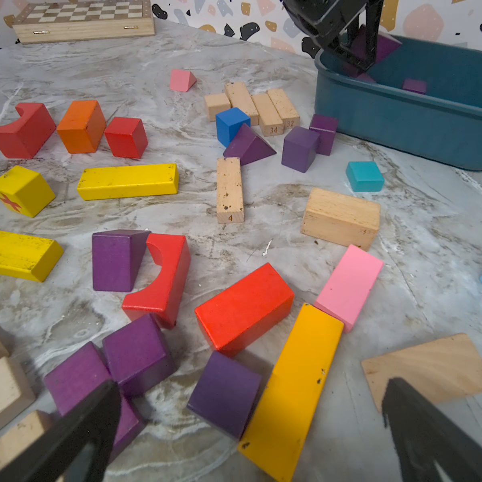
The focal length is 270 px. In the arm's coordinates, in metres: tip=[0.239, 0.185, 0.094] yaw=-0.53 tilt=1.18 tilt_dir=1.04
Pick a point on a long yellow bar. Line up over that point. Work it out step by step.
Long yellow bar: pixel (271, 444)
Spot straight below the gripper: (254, 427)
Offset right in the image ≈ 0.009 m
Offset up in the image ≈ -0.007 m
Image right, in the arm's axes = (cos(yaw), sin(yaw)) = (cos(-0.53), sin(-0.53)) = (0.863, -0.506)
Image up, in the arm's axes = (-sin(yaw), cos(yaw)) = (0.506, 0.863)
Move = offset right × image right + offset up × image up = 0.009 × (0.863, -0.506) + (-0.007) × (0.506, 0.863) = (0.004, -0.011) m
New position = tip + move = (0.239, 0.185) + (0.004, -0.011) = (0.243, 0.174) m
Length of the move = √(0.004² + (-0.011)²) = 0.012 m
Lined up before the move (within 0.02 m)? 0.012 < 0.02, so yes
